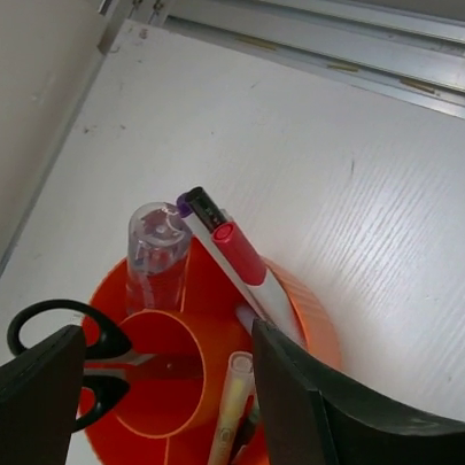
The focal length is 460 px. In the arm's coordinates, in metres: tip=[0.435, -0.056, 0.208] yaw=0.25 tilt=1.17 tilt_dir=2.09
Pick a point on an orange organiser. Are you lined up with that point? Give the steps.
Orange organiser: pixel (177, 431)
Spot straight below the gripper: (324, 351)
Offset right in the picture ≈ -0.037 m
Offset up in the picture ≈ -0.039 m
Picture right, in the arm's axes = (cos(yaw), sin(yaw)) = (cos(0.25), sin(0.25)) = (0.969, 0.247)
Picture up, in the arm's axes = (-sin(yaw), cos(yaw)) = (-0.247, 0.969)
Move = offset right · picture right + offset up · picture up = -0.037 · (0.969, 0.247) + (-0.039) · (-0.247, 0.969) = (-0.026, -0.047) m
Target = tip + move = (0.435, -0.056) + (-0.026, -0.047) = (0.409, -0.103) m
Length of the move = √((-0.026)² + (-0.047)²) = 0.054 m
Lined up (within 0.02 m)? 0.054 ≥ 0.02, so no
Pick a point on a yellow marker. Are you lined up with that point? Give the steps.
Yellow marker: pixel (239, 380)
Spot straight below the gripper: (324, 351)
Offset right in the picture ≈ -0.009 m
Offset up in the picture ≈ -0.016 m
Picture right, in the arm's axes = (cos(yaw), sin(yaw)) = (cos(0.25), sin(0.25)) = (0.969, 0.247)
Picture up, in the arm's axes = (-sin(yaw), cos(yaw)) = (-0.247, 0.969)
Move = offset right · picture right + offset up · picture up = -0.009 · (0.969, 0.247) + (-0.016) · (-0.247, 0.969) = (-0.005, -0.018) m
Target = tip + move = (0.435, -0.056) + (-0.005, -0.018) = (0.430, -0.074) m
Length of the move = √((-0.005)² + (-0.018)²) = 0.019 m
Lined up (within 0.02 m)? 0.019 < 0.02, so yes
